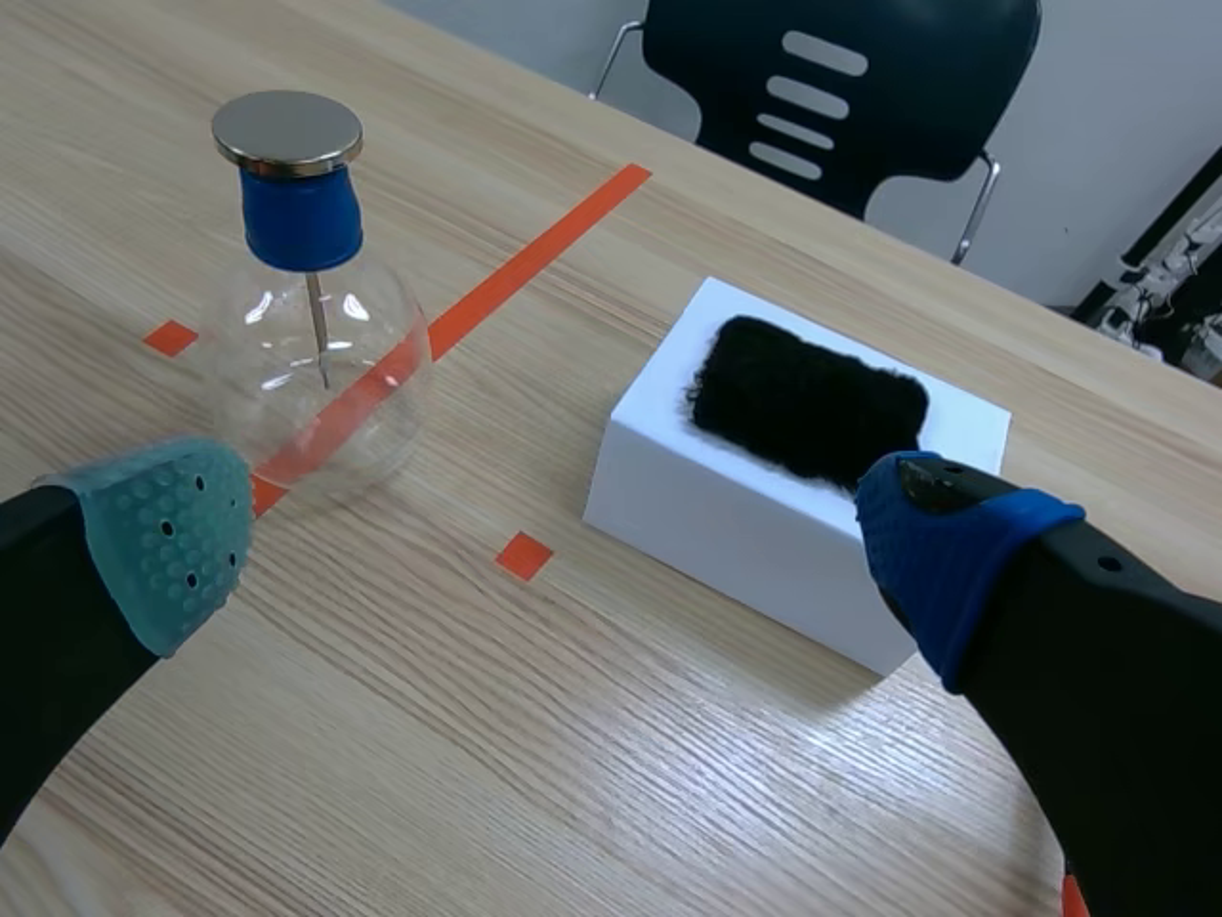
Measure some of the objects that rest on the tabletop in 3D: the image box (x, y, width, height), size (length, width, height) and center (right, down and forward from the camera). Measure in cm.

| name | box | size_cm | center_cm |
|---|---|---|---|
| clear glass bottle | [202, 92, 228, 403] | [7.2, 7.0, 15.4] | [-11.4, -4.5, 29.1] |

